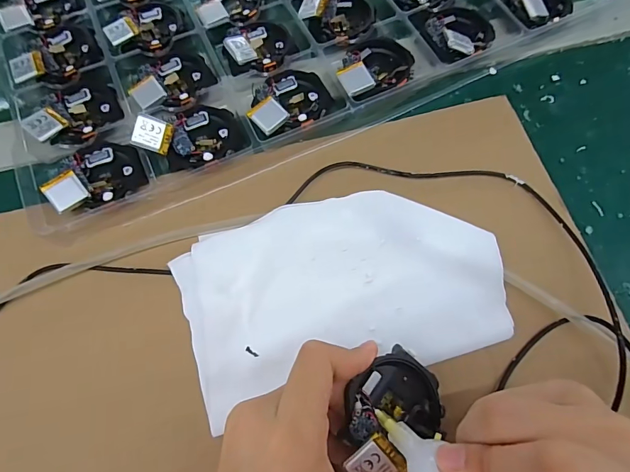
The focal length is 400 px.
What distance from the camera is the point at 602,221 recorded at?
0.259m

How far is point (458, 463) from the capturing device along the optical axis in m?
0.143

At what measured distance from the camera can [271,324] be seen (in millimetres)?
236

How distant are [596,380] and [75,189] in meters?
0.331

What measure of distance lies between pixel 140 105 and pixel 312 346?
0.699ft

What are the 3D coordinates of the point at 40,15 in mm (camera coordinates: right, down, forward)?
(-227, -182, 326)

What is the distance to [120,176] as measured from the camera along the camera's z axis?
271 mm

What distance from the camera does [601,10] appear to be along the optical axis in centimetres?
31.1

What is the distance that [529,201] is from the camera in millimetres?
260

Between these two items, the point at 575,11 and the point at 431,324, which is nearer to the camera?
the point at 431,324

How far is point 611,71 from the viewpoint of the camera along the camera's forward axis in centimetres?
29.8

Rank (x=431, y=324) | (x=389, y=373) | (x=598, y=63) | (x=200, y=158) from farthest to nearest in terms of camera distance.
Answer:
(x=598, y=63), (x=200, y=158), (x=431, y=324), (x=389, y=373)

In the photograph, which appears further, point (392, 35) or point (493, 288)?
point (392, 35)

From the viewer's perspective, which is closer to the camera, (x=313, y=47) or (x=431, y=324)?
(x=431, y=324)

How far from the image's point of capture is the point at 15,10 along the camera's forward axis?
31.5 cm

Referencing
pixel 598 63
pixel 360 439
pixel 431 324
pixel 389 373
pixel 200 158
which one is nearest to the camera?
pixel 360 439

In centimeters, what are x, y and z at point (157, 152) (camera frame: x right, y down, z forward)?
(-10.4, -5.6, 26.3)

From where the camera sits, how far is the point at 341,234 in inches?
9.79

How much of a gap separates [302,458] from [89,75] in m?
0.300

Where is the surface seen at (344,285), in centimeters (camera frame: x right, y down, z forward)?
(1.8, 3.0, 24.3)

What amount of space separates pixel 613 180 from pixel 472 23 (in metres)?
0.153

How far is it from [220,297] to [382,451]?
12.1 cm

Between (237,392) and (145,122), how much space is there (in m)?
0.179
